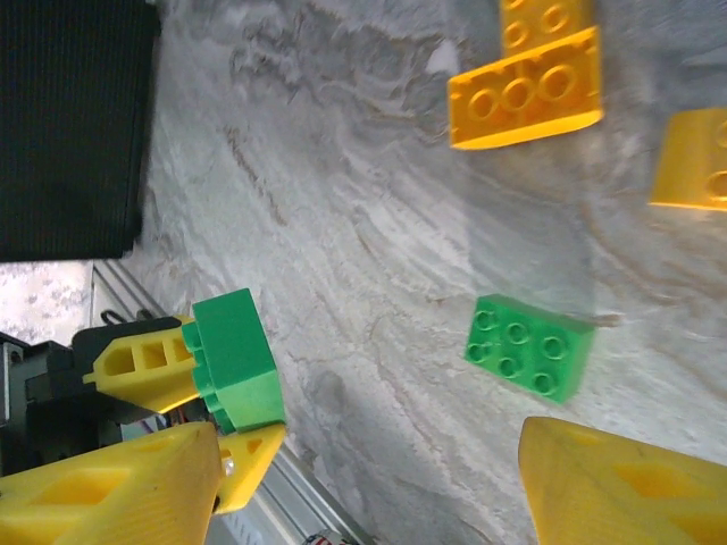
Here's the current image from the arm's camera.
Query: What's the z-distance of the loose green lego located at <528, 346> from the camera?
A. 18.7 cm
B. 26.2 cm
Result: A. 18.7 cm
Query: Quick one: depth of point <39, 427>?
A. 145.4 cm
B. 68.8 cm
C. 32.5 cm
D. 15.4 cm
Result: D. 15.4 cm
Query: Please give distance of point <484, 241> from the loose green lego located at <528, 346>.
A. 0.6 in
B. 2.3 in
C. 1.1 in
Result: B. 2.3 in
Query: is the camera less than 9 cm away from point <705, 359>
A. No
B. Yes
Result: A. No
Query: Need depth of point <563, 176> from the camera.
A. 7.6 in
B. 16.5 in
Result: A. 7.6 in
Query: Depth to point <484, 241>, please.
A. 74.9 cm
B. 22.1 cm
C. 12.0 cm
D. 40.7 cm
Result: B. 22.1 cm
